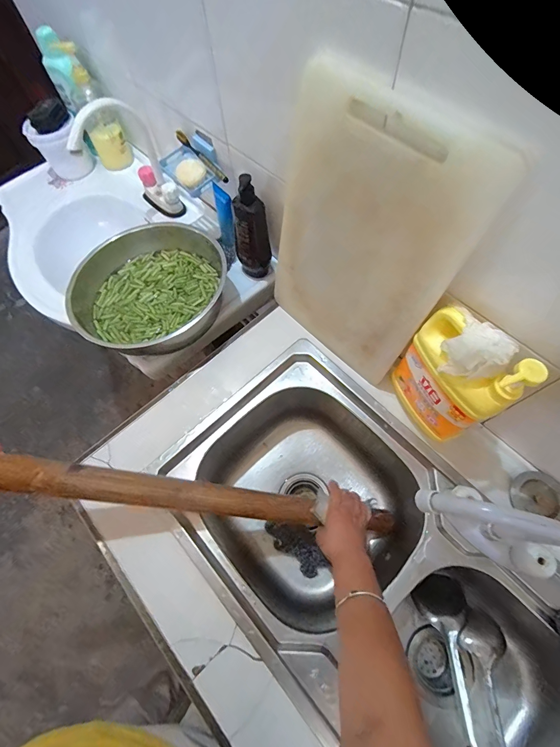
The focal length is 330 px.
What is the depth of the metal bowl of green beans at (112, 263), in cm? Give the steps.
Edge pixels: (67, 287), (223, 287)
Actual size ≈ 31.8 cm
Apparent size = 223 - 67 = 156 px
Depth = focal length * actual size / apparent size = 330 * 31.8 / 156 = 67.3 cm
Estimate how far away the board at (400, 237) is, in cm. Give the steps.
Edge pixels: (454, 113), (304, 329)
Actual size ≈ 38.3 cm
Apparent size = sqrt((454 - 304)^2 + (329 - 113)^2) = 263 px
Depth = focal length * actual size / apparent size = 330 * 38.3 / 263 = 48.1 cm
